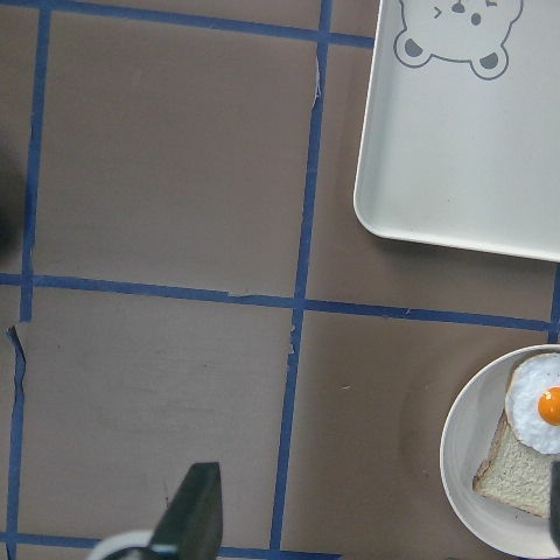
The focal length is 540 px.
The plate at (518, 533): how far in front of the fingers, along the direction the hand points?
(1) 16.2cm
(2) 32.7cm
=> (2) 32.7cm
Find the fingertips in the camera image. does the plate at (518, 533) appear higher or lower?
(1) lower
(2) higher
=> (1) lower
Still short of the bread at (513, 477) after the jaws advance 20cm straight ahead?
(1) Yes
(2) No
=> (1) Yes
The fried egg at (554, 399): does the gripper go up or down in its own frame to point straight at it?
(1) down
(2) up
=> (1) down
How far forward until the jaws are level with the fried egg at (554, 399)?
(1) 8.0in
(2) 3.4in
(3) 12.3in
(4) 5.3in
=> (3) 12.3in
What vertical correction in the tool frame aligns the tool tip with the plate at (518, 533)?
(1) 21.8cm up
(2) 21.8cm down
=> (2) 21.8cm down
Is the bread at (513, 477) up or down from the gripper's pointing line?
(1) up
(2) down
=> (2) down
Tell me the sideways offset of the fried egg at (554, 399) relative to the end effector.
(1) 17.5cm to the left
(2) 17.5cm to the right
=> (2) 17.5cm to the right
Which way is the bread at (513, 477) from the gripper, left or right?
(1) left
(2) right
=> (2) right
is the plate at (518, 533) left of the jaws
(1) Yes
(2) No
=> (2) No
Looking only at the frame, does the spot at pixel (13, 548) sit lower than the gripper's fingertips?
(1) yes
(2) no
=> (1) yes
